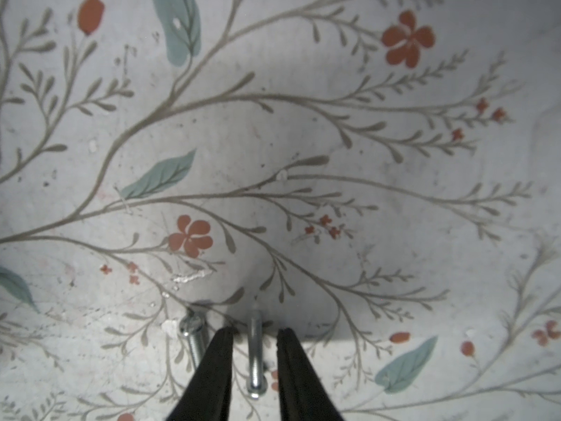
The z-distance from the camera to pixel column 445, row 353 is 4.4 in.
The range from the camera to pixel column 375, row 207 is 3.5 in.
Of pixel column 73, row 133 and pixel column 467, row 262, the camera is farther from pixel column 467, row 262.
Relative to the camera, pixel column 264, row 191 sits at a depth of 3.3 in.
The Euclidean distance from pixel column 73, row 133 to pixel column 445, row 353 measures 6.6 in.
